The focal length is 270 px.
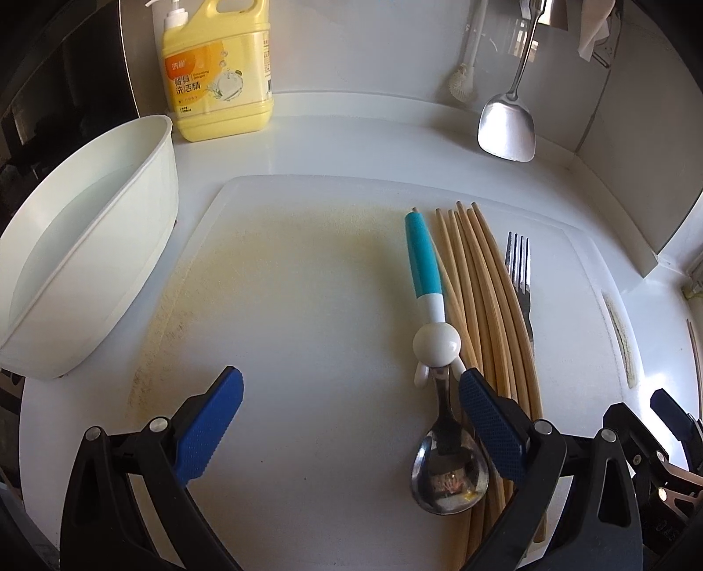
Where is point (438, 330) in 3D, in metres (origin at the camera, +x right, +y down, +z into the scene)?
(0.040, 0.017, 0.118)

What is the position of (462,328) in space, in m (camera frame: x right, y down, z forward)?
(0.057, 0.018, 0.129)

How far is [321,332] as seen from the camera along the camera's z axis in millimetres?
136

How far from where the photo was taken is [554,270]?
175 millimetres

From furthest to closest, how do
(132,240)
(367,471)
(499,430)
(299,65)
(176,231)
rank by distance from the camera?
(299,65) → (176,231) → (132,240) → (367,471) → (499,430)

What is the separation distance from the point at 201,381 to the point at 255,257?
0.271 ft

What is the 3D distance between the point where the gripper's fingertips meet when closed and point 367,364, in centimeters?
0.8

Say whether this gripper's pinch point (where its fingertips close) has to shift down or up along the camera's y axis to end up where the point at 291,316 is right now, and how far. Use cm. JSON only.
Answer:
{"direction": "up", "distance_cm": 2.3}

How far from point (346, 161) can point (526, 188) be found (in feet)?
0.729

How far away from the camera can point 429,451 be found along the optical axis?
0.321 feet

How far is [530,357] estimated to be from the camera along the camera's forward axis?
11.8 centimetres

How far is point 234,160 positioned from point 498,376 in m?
0.306

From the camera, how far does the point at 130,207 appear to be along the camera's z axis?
110mm

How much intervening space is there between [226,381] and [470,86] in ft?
1.423

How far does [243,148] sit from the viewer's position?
264 mm

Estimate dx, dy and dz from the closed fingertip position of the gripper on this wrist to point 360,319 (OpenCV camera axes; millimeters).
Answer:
(5, -21, 10)

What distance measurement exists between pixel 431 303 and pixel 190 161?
12.28 inches

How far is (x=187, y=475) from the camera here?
0.053 m

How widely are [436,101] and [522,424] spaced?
0.419 metres

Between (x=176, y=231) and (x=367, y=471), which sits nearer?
(x=367, y=471)

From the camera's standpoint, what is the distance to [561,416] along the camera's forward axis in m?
0.112

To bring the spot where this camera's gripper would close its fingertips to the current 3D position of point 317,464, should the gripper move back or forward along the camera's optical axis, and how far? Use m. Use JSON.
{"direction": "back", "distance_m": 0.031}

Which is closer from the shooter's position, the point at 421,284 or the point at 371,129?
the point at 421,284

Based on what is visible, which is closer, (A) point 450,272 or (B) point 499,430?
(B) point 499,430

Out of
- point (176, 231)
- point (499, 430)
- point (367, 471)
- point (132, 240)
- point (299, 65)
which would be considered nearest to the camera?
point (499, 430)

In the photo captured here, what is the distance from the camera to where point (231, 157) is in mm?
252

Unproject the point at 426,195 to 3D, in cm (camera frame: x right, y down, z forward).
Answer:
(6.2, -8.2, 20.7)
